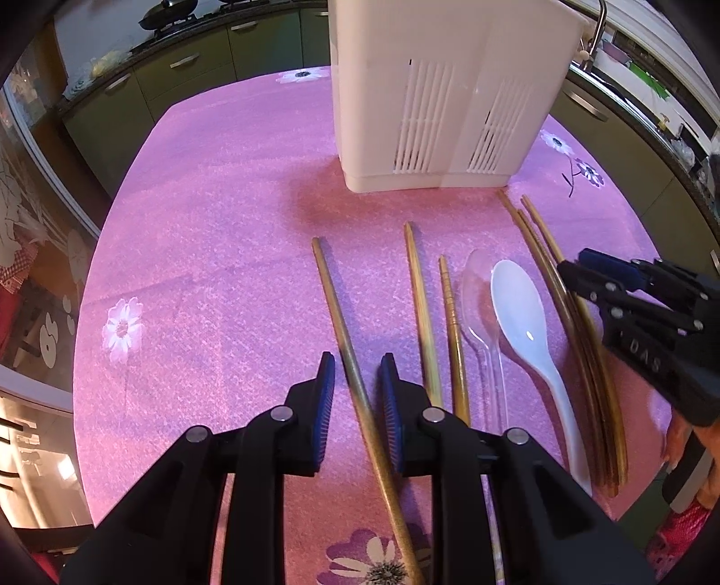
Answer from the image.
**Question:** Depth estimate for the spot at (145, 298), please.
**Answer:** 14.1 centimeters

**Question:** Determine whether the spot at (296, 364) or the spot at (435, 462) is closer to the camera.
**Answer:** the spot at (435, 462)

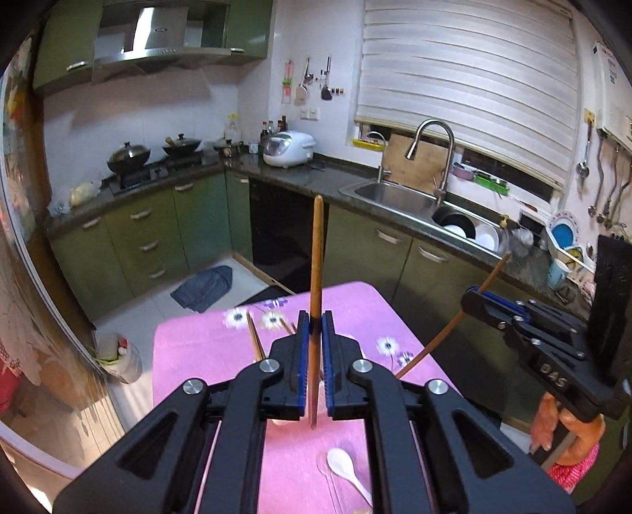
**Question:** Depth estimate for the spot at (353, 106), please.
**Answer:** 136.6 centimeters

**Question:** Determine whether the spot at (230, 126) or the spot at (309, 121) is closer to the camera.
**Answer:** the spot at (309, 121)

